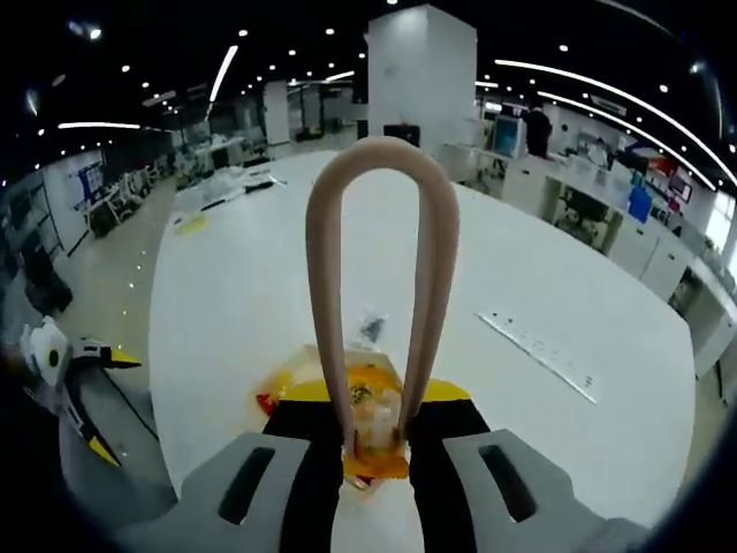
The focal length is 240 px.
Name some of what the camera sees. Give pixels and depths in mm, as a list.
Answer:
- yellow-orange snack (373, 449): 89 mm

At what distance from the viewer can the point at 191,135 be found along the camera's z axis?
4.09 meters

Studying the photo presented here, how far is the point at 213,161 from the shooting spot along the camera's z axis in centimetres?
410.9

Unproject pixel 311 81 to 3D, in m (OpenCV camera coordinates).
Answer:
(-1.644, -4.977, 4.812)

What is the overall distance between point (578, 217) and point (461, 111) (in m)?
2.05

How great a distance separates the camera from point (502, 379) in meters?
0.30

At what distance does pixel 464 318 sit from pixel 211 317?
469 millimetres

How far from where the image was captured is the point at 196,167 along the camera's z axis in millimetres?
4040

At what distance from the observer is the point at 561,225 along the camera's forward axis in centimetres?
236.1

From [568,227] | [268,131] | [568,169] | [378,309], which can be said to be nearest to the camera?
[378,309]

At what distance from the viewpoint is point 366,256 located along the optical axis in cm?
54.4

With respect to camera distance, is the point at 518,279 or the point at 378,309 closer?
the point at 378,309

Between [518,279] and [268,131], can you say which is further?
[268,131]

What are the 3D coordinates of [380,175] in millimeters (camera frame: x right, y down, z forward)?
(29, -439, 1064)

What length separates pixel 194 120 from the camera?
3.93 meters

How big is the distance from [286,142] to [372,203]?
20.332 ft

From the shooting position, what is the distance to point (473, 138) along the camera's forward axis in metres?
2.07

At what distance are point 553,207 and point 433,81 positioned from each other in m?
2.04
